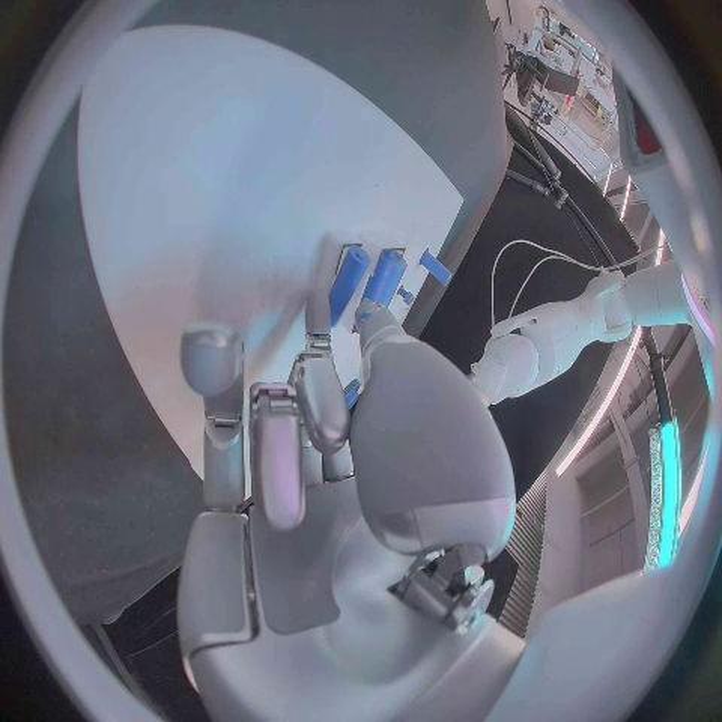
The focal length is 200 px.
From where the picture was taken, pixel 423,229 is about 21.1 centimeters away.
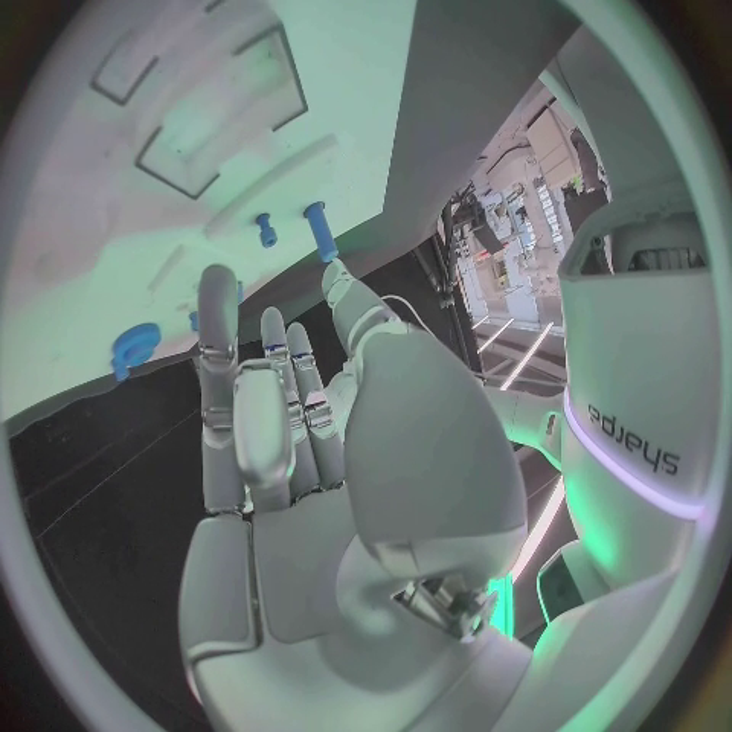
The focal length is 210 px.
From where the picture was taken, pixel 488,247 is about 215.9 centimeters away.
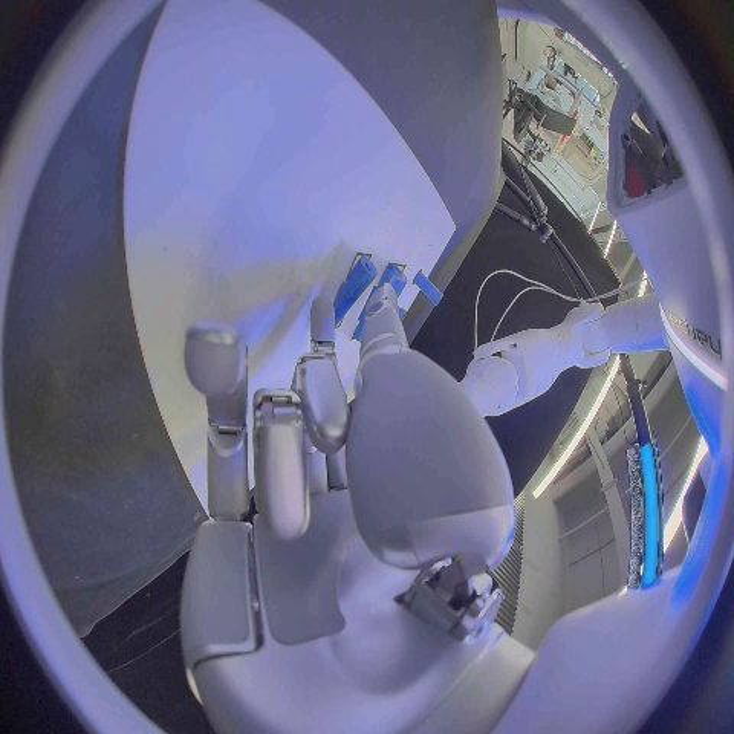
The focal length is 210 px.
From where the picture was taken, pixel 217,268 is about 6.9 centimeters away.
